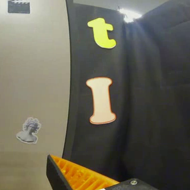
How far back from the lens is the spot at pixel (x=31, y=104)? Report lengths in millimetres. 259 millimetres
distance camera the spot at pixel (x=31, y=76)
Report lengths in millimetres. 257 millimetres
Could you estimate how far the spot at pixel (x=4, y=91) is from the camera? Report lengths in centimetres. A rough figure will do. 24 centimetres
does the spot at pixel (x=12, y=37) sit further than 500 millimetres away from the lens No
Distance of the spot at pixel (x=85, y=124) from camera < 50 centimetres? No
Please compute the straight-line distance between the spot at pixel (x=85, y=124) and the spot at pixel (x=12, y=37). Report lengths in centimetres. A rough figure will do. 80 centimetres
